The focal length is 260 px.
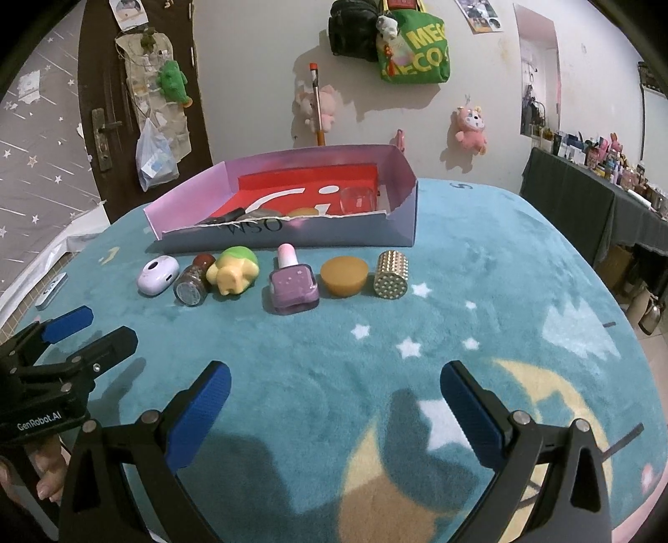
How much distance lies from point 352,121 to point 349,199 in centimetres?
101.1

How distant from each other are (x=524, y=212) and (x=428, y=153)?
1013 millimetres

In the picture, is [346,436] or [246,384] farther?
[246,384]

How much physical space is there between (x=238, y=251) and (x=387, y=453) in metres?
0.19

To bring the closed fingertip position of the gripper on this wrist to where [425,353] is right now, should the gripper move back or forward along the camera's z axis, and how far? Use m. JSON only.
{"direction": "forward", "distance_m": 0.020}

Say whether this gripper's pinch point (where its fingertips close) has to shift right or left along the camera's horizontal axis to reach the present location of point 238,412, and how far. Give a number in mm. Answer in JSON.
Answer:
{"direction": "left", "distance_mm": 57}

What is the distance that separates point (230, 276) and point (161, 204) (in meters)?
0.20

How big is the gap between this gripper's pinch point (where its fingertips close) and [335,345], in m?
0.03

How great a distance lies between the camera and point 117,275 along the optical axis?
0.27m

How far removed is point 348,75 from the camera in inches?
35.61

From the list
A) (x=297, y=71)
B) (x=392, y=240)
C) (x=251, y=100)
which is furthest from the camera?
(x=251, y=100)

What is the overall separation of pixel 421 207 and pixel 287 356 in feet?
0.88

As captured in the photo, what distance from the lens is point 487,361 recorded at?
0.14m

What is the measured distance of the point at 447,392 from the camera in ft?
0.33

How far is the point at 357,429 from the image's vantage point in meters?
0.12

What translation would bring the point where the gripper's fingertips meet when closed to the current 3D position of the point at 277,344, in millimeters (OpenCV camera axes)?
(-40, 0, 37)

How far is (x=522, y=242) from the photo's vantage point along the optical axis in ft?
0.79

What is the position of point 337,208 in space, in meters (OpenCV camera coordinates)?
(0.004, -0.107, 0.325)

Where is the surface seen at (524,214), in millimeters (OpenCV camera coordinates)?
(291, -115, 302)

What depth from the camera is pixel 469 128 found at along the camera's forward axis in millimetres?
912

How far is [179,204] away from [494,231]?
42.6cm

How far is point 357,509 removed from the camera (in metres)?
0.09

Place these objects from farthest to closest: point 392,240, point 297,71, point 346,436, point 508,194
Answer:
point 297,71
point 508,194
point 392,240
point 346,436

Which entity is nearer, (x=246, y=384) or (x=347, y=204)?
(x=246, y=384)

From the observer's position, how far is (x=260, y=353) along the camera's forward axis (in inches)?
6.34

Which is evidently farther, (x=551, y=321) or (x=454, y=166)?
(x=454, y=166)

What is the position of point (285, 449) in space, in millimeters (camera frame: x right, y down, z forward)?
(-25, 82, 111)
